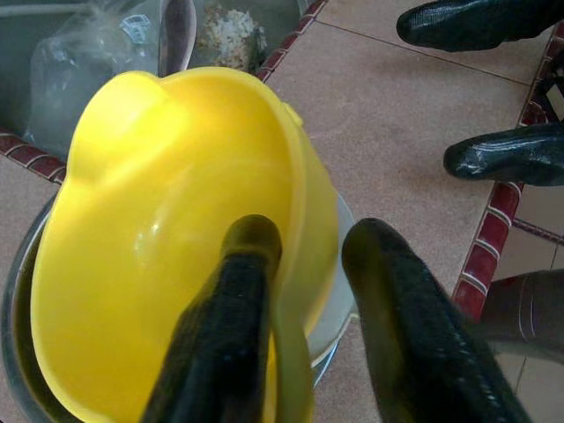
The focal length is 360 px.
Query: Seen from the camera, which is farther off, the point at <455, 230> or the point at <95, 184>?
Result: point at <455, 230>
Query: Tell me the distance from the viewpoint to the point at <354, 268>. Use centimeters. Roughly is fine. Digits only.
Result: 9
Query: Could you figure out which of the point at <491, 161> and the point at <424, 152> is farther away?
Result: point at <424, 152>
